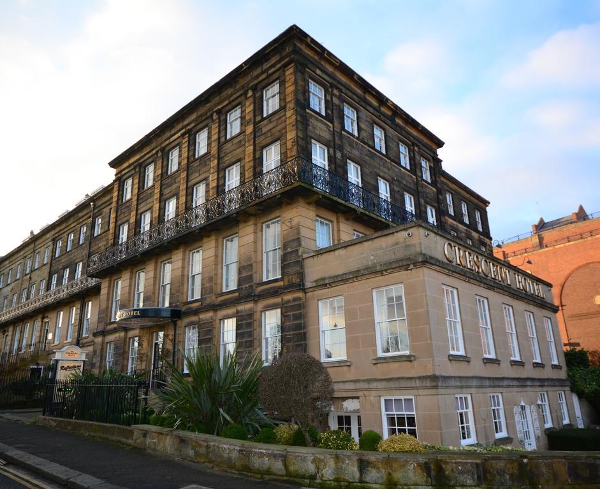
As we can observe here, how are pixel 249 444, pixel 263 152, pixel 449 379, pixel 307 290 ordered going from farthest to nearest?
pixel 263 152, pixel 307 290, pixel 449 379, pixel 249 444

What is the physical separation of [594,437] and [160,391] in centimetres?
1639

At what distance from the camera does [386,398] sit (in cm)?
1363

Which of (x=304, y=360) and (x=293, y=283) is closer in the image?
(x=304, y=360)

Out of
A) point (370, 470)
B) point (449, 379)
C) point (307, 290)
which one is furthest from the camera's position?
point (307, 290)

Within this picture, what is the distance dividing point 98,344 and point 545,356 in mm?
24073

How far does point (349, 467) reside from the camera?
749 cm

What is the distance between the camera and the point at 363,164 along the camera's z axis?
74.1ft

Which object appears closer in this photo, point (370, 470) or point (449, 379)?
point (370, 470)

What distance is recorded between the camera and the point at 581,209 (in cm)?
5688

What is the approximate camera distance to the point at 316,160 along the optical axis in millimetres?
20000

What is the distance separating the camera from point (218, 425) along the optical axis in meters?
10.5

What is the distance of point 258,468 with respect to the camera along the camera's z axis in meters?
8.46

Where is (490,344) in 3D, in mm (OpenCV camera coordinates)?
(6733, 3559, 16141)

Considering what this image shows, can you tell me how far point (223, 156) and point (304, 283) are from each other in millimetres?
9098

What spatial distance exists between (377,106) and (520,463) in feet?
70.5

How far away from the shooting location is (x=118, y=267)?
27266 mm

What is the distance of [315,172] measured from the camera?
1875 cm

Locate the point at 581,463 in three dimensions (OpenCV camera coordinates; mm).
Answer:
(4076, 3174, 6602)

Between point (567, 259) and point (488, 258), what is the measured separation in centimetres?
3054

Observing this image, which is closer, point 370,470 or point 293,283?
point 370,470

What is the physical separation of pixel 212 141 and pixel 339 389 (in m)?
14.7

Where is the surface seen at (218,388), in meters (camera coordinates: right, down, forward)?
(-1.91, 3.36, 10.65)
